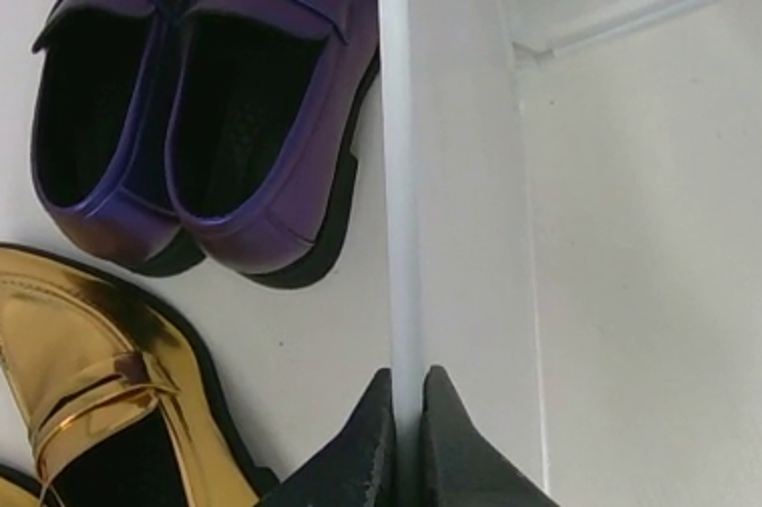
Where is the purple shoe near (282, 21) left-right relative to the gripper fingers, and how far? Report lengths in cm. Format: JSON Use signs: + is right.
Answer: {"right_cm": -6.6}
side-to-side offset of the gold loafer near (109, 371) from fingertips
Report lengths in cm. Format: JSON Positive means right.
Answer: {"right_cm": -16.2}
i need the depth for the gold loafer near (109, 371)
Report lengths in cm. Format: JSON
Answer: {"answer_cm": 42.0}
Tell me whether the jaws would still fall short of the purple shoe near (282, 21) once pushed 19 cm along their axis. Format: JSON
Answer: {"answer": true}
